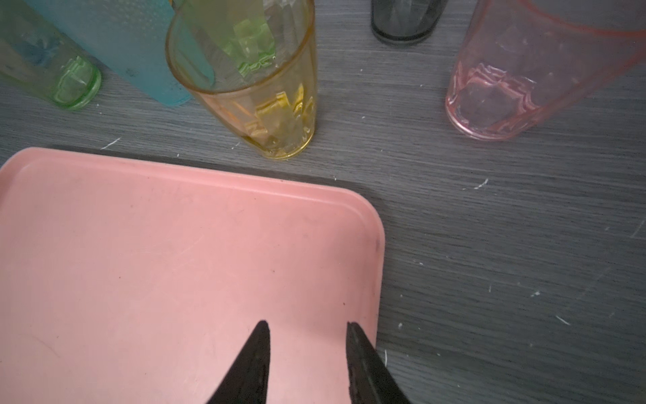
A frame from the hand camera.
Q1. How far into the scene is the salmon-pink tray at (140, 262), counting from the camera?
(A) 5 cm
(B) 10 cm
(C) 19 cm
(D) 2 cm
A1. (C) 19 cm

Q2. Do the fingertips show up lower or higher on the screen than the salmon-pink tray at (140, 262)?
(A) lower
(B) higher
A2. (A) lower

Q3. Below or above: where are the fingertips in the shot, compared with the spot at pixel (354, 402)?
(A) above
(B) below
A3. (A) above

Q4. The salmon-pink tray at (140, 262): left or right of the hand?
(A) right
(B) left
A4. (B) left

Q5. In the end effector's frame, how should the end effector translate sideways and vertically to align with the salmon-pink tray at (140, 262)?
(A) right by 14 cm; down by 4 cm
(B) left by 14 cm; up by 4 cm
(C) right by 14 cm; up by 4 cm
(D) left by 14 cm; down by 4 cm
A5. (D) left by 14 cm; down by 4 cm

